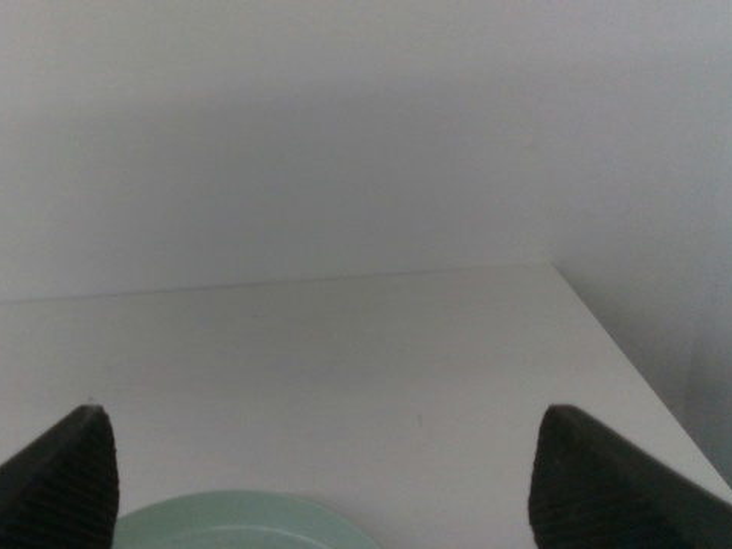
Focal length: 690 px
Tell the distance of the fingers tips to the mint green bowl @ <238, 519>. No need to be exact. 258 millimetres
